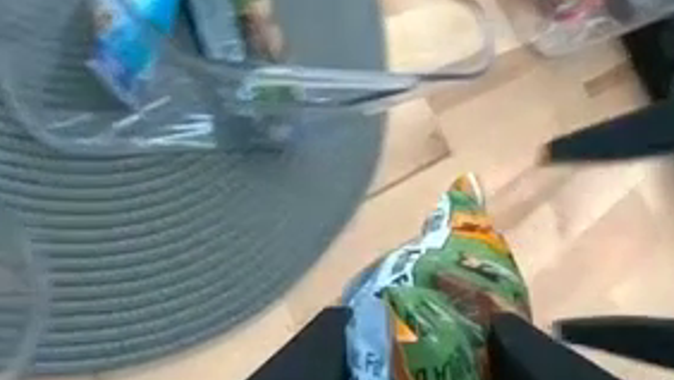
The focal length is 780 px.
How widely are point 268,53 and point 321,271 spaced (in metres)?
0.10

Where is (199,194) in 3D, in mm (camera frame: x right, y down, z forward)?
(-58, 2, 328)

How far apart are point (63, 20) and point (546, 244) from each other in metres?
0.32

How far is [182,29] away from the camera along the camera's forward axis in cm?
34.7

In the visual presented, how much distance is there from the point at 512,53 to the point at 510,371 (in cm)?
46.4

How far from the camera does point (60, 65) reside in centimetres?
30.4

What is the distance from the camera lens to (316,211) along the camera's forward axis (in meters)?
0.37

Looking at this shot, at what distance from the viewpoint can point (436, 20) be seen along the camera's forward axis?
18.88 inches

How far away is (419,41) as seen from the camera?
462mm

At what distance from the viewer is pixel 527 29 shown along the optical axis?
0.55 metres

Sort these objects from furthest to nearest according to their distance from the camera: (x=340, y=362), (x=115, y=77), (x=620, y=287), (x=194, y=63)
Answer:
(x=620, y=287)
(x=194, y=63)
(x=115, y=77)
(x=340, y=362)

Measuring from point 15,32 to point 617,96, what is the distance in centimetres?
47.0

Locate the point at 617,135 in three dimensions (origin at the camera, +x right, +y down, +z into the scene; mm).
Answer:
(56, -11, 154)

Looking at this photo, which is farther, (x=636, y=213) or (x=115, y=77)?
(x=636, y=213)

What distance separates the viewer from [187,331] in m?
0.30

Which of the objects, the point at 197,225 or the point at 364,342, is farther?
the point at 197,225

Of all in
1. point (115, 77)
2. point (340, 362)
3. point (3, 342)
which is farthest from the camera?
point (115, 77)

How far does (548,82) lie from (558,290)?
6.13 inches

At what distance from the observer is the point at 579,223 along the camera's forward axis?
0.52 m

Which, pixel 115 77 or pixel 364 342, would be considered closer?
pixel 364 342

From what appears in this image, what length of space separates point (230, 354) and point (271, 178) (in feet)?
0.28

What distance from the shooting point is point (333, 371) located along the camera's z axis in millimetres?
83

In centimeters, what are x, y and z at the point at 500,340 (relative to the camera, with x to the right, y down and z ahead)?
(2.0, 1.9, 9.4)
